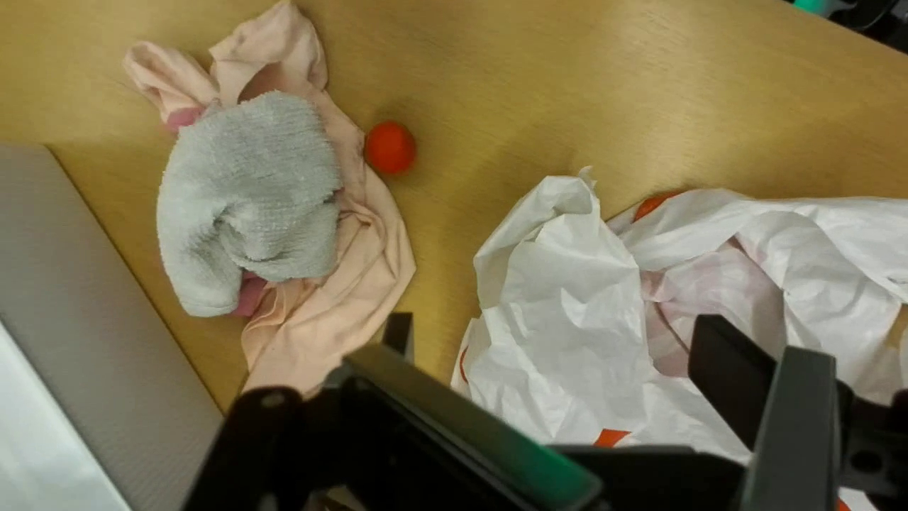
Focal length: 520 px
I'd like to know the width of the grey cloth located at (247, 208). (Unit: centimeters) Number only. 13.5
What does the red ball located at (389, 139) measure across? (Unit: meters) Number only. 0.045
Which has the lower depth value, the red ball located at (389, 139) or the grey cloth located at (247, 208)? grey cloth
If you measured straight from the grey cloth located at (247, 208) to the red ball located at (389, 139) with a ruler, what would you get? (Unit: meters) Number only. 0.143
